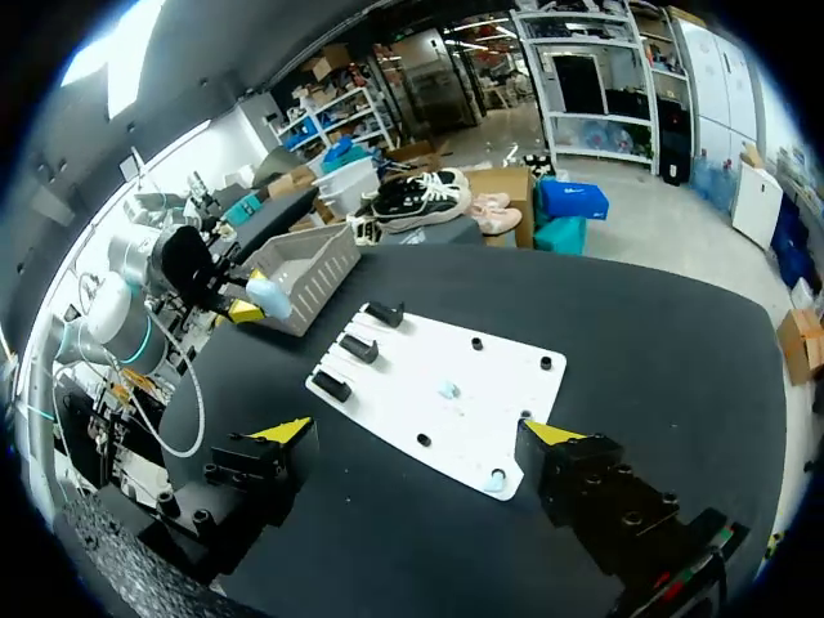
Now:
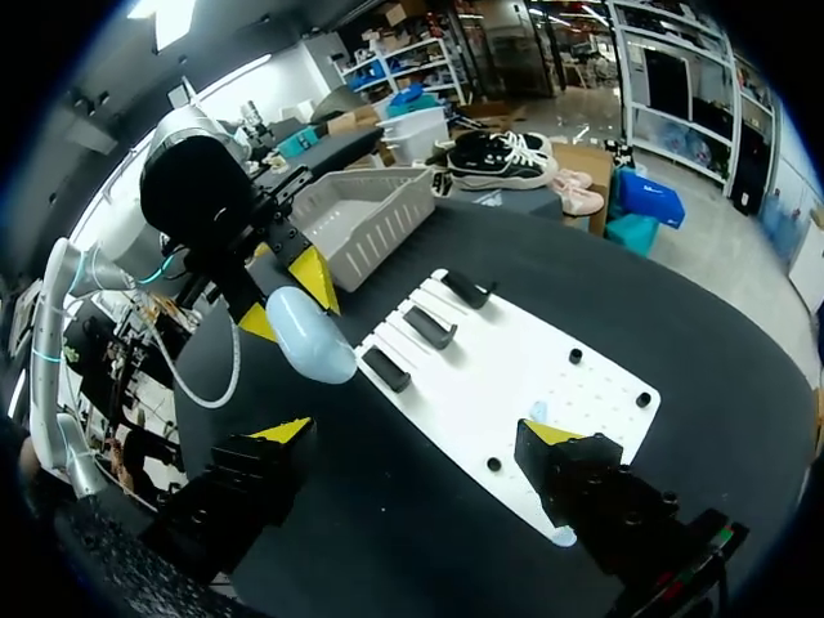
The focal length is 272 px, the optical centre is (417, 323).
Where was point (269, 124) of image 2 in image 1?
[214, 192]
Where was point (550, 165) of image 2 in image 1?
[463, 195]
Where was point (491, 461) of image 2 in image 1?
[420, 437]
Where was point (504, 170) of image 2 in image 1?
[422, 209]
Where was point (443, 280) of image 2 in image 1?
[366, 311]
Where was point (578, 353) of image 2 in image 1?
[478, 340]
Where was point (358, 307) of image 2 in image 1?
[307, 346]
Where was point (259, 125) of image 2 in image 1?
[205, 195]
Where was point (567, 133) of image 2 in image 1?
[493, 157]
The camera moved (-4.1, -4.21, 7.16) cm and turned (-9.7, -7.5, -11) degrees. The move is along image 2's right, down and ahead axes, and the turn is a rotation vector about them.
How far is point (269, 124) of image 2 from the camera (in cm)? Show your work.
Match in image 1: (214, 192)
Lens distortion: too large to triangulate
Depth ≈ 305.0 cm
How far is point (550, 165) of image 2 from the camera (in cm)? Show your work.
Match in image 1: (463, 195)
Lens distortion: too large to triangulate
Depth ≈ 55.1 cm
